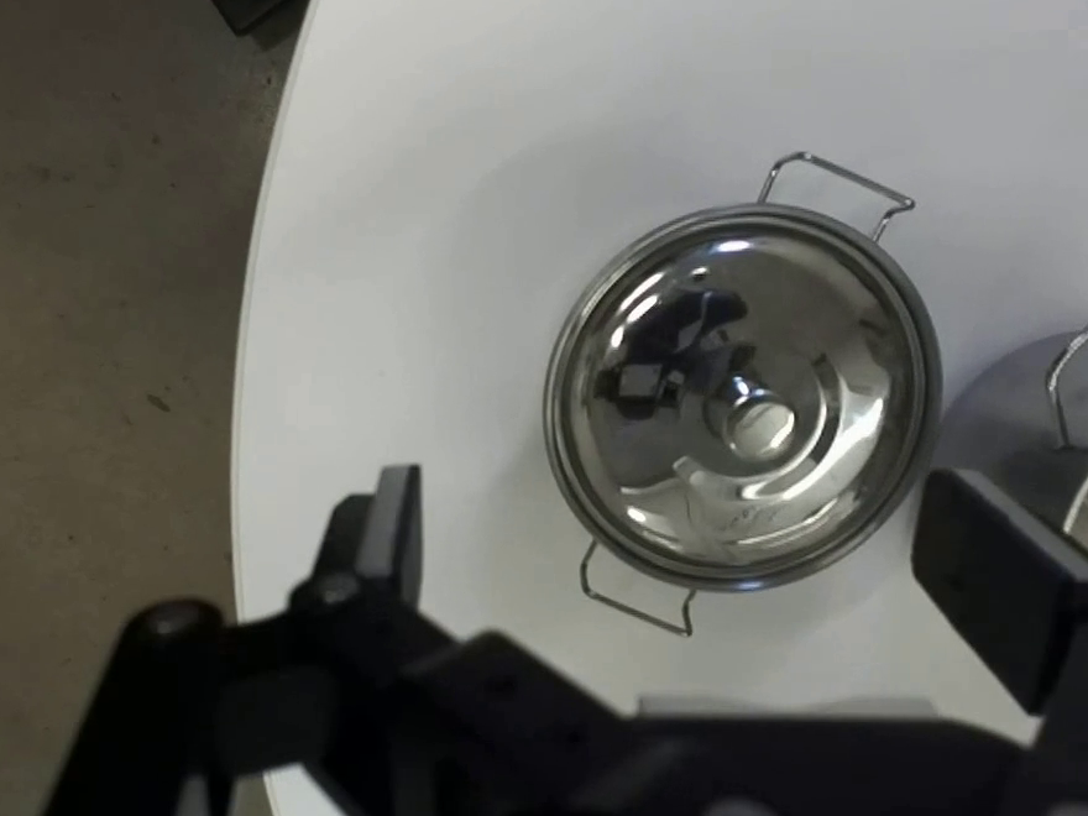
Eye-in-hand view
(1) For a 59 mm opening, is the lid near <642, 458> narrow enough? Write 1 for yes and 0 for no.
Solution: 0
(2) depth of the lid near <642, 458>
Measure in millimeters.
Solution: approx. 229 mm
